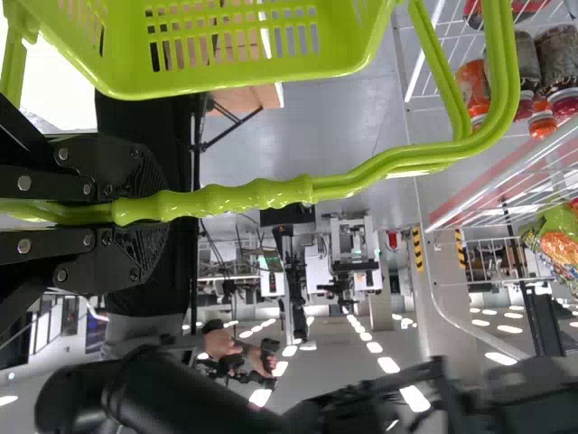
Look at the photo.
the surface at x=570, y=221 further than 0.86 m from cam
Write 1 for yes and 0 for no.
0

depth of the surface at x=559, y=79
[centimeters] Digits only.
50.5

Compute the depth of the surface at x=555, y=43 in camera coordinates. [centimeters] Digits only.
50.8

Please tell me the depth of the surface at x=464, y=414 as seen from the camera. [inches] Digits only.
8.7

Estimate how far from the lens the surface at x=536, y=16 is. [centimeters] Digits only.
54.6

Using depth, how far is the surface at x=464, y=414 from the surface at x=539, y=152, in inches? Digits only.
8.0

